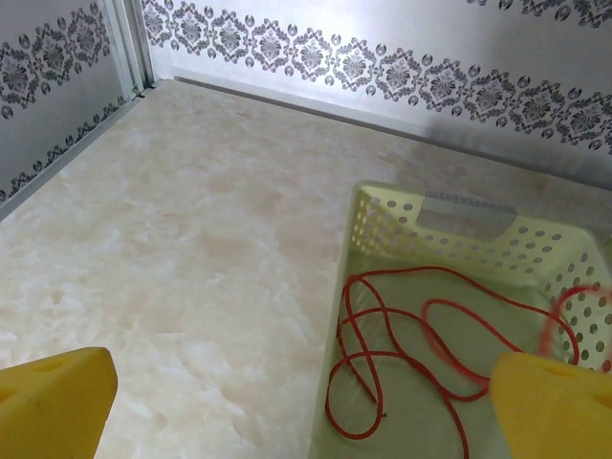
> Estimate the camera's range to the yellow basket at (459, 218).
Approximately 33.5 centimeters.
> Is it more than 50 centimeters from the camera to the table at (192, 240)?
No.
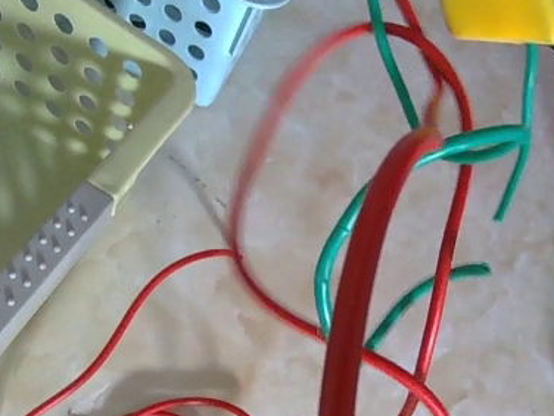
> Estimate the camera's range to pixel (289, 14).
Approximately 38.7 centimeters.
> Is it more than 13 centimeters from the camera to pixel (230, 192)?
Yes.
